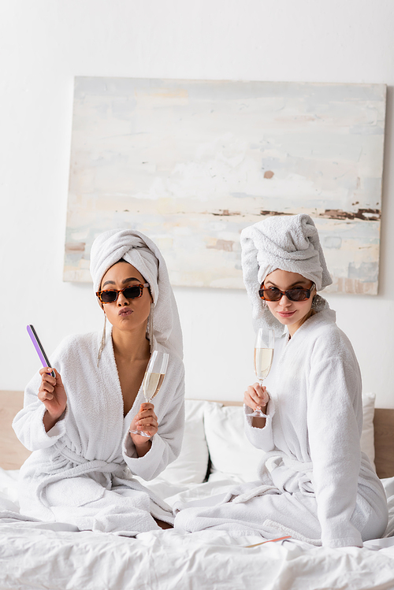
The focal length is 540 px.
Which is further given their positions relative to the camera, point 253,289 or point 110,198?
point 110,198

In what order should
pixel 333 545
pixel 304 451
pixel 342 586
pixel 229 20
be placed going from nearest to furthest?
pixel 342 586
pixel 333 545
pixel 304 451
pixel 229 20

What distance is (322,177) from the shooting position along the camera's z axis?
3488 millimetres

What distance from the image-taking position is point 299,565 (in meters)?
1.30

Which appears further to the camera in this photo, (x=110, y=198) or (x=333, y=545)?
(x=110, y=198)

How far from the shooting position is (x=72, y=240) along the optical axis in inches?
141

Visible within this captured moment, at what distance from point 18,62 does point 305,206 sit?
7.23 feet

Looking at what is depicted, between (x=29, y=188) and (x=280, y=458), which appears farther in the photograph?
(x=29, y=188)

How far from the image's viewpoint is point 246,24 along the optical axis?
11.7 ft

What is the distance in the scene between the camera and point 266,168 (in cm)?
352

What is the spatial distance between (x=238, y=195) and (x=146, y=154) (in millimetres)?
672

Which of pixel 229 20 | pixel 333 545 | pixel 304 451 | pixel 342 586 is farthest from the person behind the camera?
pixel 229 20

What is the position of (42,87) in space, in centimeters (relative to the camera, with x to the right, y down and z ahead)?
(-106, -142, 370)

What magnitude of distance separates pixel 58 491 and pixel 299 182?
2391 millimetres

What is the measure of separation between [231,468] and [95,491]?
1.22 metres

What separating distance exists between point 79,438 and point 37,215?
1978 millimetres

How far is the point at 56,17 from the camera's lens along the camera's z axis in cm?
368

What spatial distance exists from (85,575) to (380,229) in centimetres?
281

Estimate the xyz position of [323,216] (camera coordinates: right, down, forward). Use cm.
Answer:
(82, -51, 348)

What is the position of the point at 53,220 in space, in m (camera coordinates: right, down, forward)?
(-0.97, -0.50, 3.66)

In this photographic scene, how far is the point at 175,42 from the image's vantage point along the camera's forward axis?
11.8 feet

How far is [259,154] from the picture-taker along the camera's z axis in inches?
139

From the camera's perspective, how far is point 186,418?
3.25 metres
